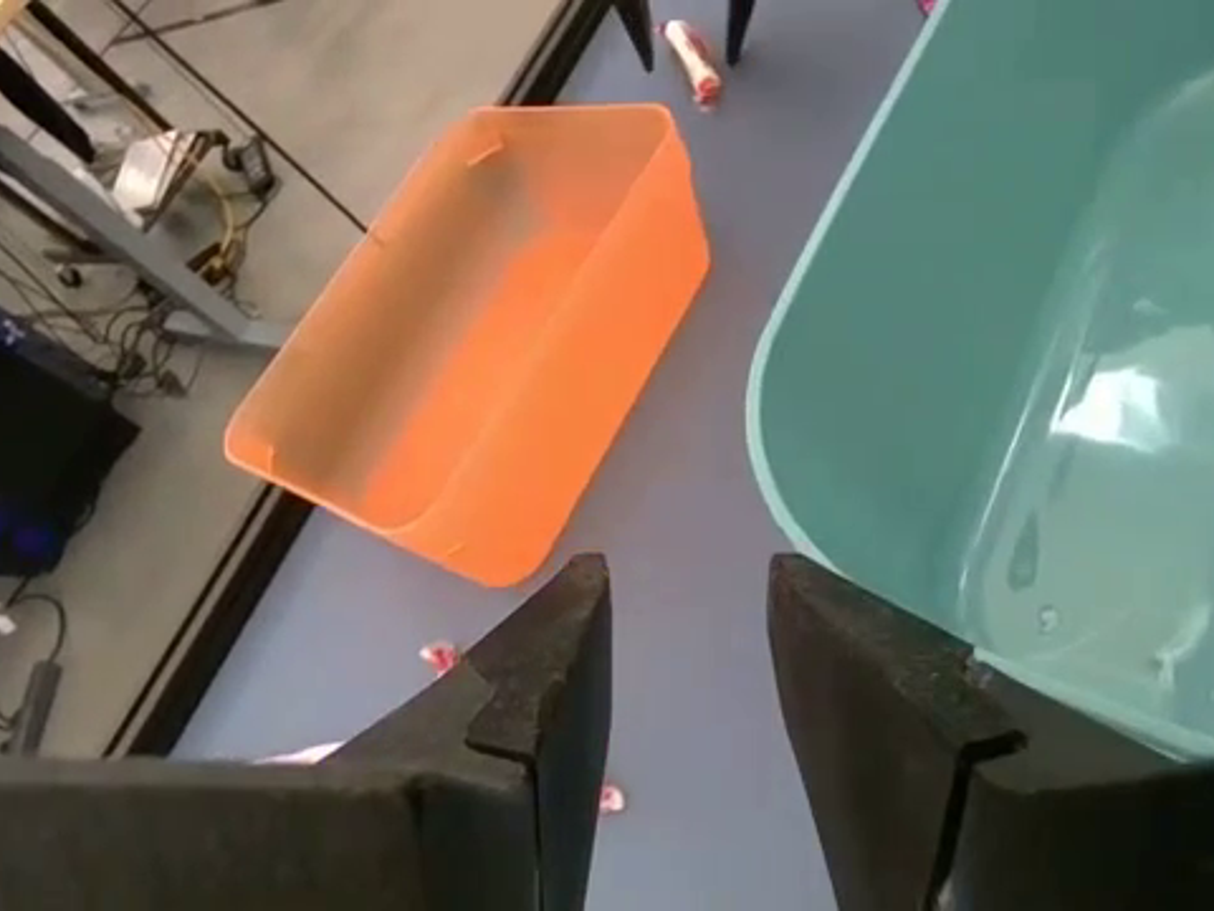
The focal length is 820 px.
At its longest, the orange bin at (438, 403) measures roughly 19.4 centimeters.
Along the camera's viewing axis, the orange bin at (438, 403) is 36.6 centimeters out.
